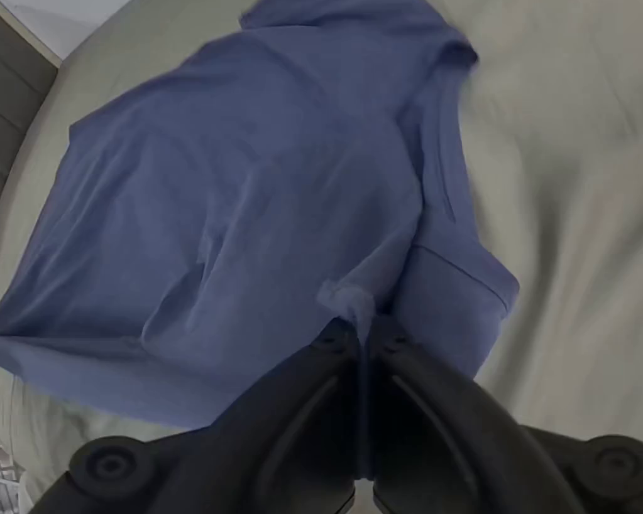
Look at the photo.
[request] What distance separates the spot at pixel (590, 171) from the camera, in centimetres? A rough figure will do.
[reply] Somewhere near 18 centimetres.
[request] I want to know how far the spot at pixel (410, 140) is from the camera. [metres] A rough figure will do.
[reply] Estimated at 0.22 metres.
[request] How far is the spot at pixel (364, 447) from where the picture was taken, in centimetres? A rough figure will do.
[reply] 10 centimetres from the camera.
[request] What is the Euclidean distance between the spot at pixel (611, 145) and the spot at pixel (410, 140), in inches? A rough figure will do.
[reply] They're about 5 inches apart.
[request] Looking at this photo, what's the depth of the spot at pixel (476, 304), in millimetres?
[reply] 172 millimetres from the camera.
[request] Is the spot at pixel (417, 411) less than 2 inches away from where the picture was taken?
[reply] no
